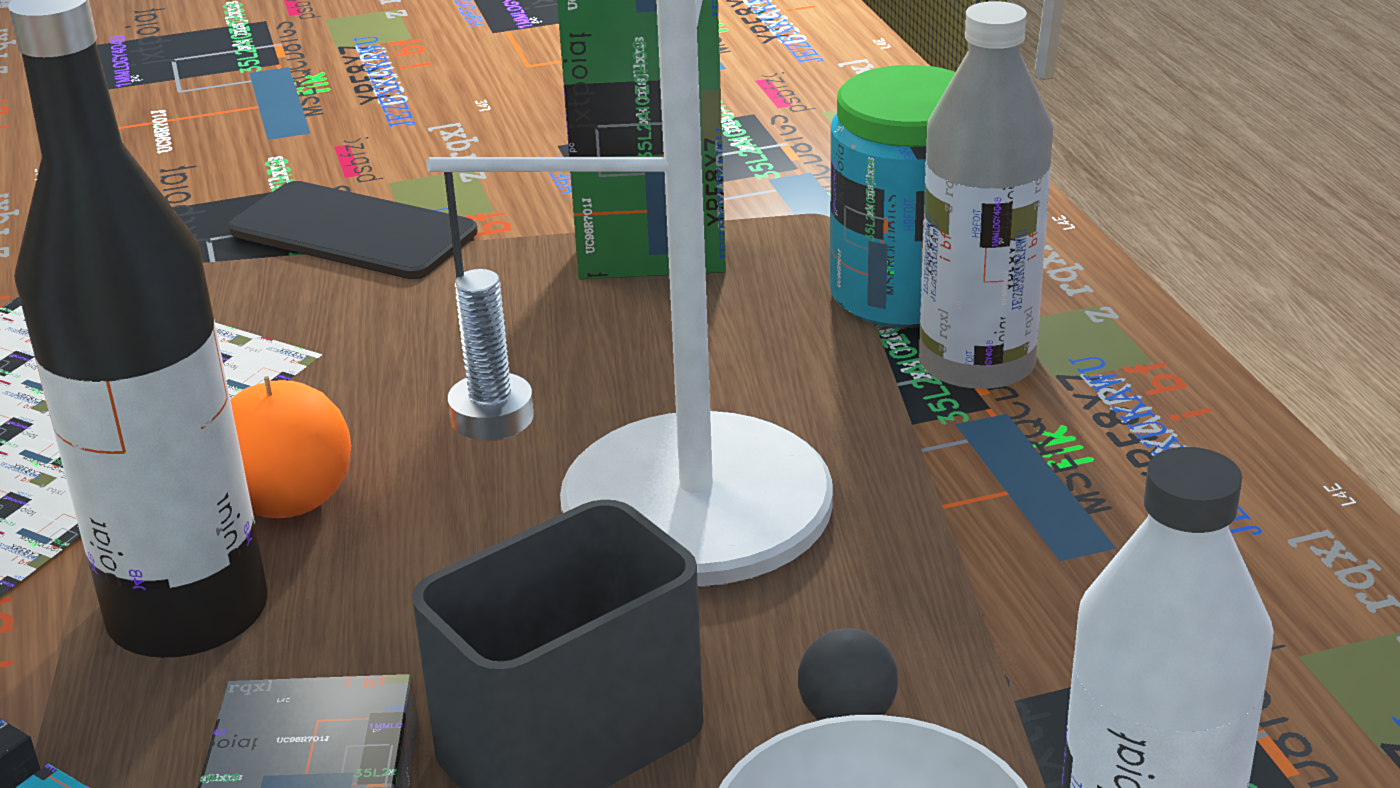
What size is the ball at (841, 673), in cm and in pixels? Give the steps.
Real span ≈ 4.1 cm
Edges: (798, 677), (896, 668)
Span in the image = √((896 − 798)² + (677 − 668)²) = 98 px
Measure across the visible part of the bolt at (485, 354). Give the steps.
Real span ≈ 7.8 cm
Edges: (477, 269), (494, 440)
Span in the image = √((494 − 477)² + (440 − 269)²) = 172 px
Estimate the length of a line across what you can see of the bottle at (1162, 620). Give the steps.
Real span ≈ 6.4 cm
Edges: (1078, 612), (1272, 631)
Span in the image = √((1272 − 1078)² + (631 − 612)²) = 195 px
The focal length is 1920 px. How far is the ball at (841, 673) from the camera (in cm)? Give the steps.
Distance from the camera = focal length × real span ÷ span in the image = 1920 × 4.1 ÷ 98 = 80.3 cm
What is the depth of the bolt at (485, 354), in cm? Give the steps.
Distance from the camera = focal length × real span ÷ span in the image = 1920 × 7.8 ÷ 172 = 87.1 cm
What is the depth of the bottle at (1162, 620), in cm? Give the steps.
Distance from the camera = focal length × real span ÷ span in the image = 1920 × 6.4 ÷ 195 = 63.0 cm
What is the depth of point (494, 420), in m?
0.86
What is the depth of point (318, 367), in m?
1.08
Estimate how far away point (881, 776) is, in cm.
77.2
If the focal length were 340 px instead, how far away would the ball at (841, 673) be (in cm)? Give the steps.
Distance from the camera = focal length × real span ÷ span in the image = 340 × 4.1 ÷ 98 = 14.2 cm
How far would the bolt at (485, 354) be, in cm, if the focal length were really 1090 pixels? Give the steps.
Distance from the camera = focal length × real span ÷ span in the image = 1090 × 7.8 ÷ 172 = 49.4 cm
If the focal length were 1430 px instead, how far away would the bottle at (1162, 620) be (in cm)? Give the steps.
Distance from the camera = focal length × real span ÷ span in the image = 1430 × 6.4 ÷ 195 = 46.9 cm
